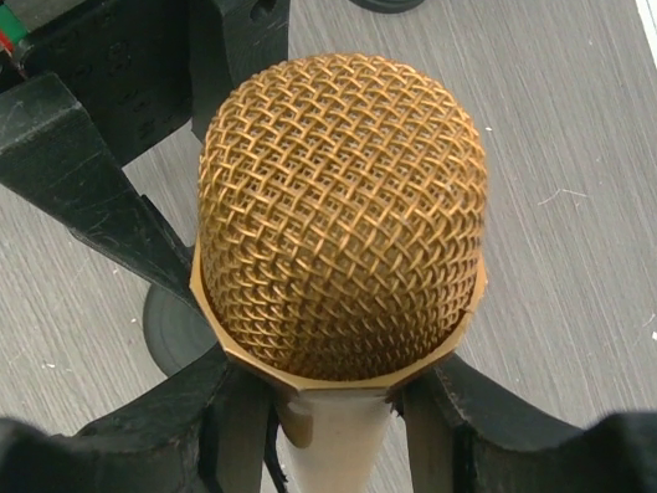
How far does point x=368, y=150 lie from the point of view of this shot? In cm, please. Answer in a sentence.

Along the camera's viewing axis, point x=368, y=150 is 7.6 cm out.

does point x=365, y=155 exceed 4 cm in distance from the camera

yes

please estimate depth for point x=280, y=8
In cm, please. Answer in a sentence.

Point x=280, y=8 lies at roughly 13.5 cm from the camera.

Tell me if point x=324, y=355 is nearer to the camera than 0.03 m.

no

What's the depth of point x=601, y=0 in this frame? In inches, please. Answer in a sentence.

Seen from the camera, point x=601, y=0 lies at a depth of 19.7 in.

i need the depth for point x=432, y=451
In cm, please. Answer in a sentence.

Measured from the camera, point x=432, y=451 is 9.1 cm away.

